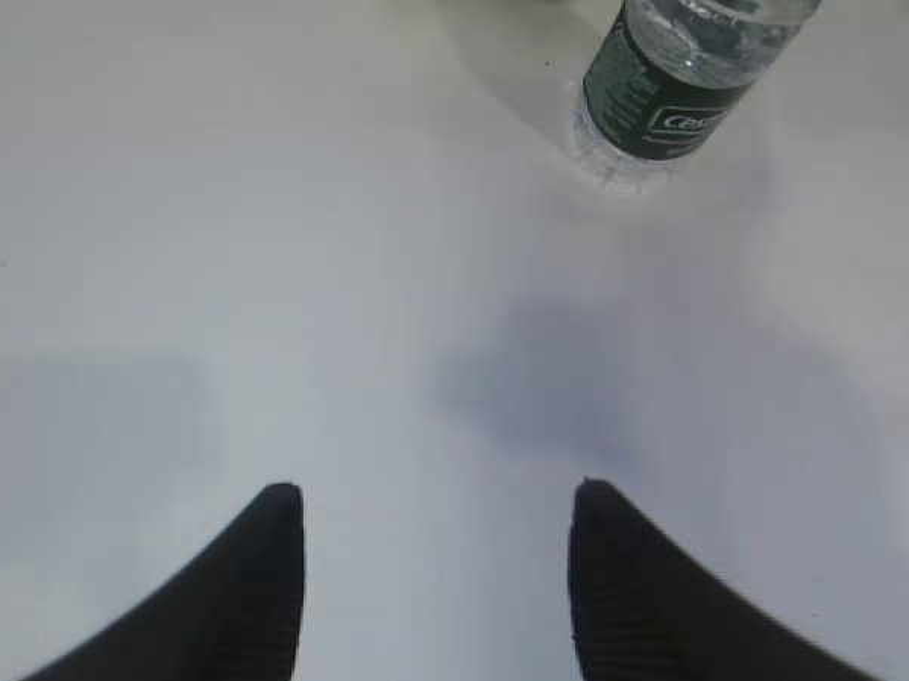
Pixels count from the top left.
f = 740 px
How do I reposition the tool tip sideways and up or down so it's aimed at the bottle?
A. 8.6cm to the right, 6.8cm down B. 8.6cm to the left, 6.8cm up C. 8.6cm to the right, 6.8cm up D. 8.6cm to the left, 6.8cm down
Answer:
C
If the gripper moves 8cm in the direction it points, is it still short of the bottle, or not?
A. No B. Yes
Answer:
B
